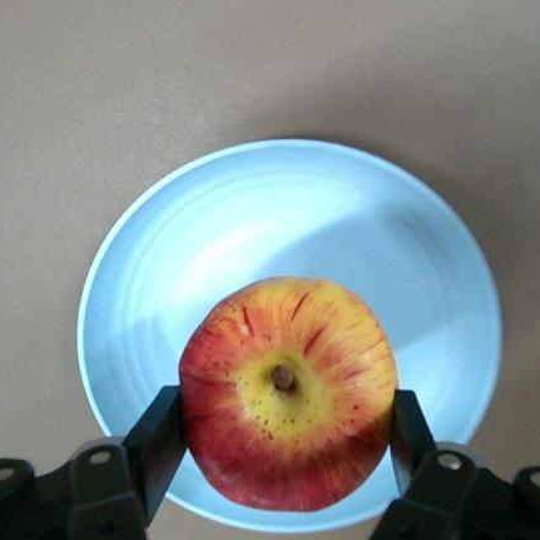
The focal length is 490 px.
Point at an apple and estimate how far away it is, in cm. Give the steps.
Pixel: (287, 373)
Edges: (288, 277), (288, 510)
Size in pixels = 510 - 277 = 233 px
Physical size: about 6.7 cm
Depth = focal length * physical size / size in pixels = 490 * 6.7 / 233 = 14.1 cm
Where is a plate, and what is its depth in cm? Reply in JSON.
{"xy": [254, 211], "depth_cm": 23.5}
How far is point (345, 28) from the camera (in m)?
0.223
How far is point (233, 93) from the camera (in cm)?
22.8
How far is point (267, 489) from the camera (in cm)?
13.8
